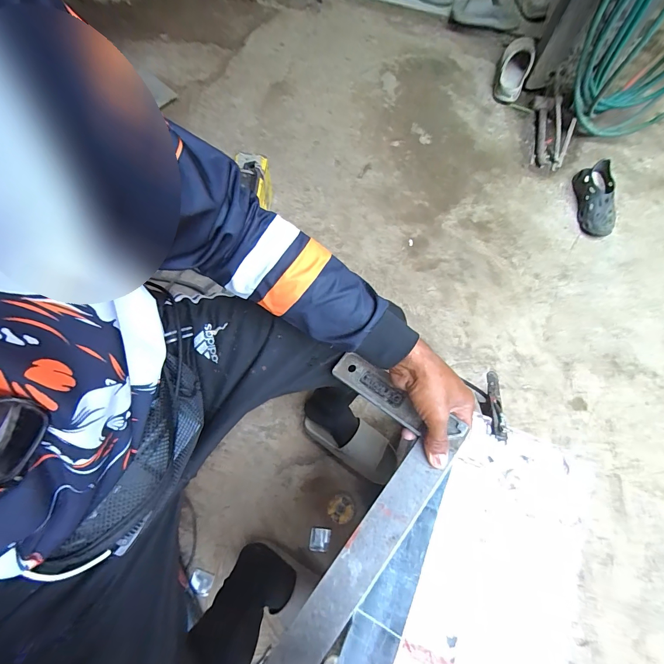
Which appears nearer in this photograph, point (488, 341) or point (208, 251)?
point (208, 251)

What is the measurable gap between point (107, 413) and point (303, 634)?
0.30 m

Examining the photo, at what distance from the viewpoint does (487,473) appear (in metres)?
0.62

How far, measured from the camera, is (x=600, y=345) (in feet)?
3.43

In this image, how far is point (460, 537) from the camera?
583mm

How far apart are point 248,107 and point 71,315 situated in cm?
132.5

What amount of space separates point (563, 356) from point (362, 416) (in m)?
0.65

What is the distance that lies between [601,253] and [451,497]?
3.493 ft

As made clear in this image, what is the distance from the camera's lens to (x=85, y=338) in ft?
0.73

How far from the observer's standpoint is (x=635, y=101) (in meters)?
1.28

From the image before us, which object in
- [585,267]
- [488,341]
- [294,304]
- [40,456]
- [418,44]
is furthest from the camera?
[418,44]

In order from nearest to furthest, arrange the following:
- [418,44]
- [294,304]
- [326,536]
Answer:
[294,304]
[326,536]
[418,44]

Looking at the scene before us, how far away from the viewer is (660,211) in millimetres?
1242

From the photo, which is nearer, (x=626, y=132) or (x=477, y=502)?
(x=477, y=502)

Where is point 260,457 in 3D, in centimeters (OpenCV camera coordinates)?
(-19.3, 34.0, 91.5)

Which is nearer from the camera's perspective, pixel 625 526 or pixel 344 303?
pixel 344 303

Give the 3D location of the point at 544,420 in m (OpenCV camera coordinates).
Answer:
(0.606, 0.252, 0.961)

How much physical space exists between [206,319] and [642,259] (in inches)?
56.81

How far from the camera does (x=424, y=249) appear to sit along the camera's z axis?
114.9cm

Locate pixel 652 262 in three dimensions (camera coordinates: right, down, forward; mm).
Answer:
(1102, -238, 1159)

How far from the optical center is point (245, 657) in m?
0.52

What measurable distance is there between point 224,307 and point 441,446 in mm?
334

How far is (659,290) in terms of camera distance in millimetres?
1118
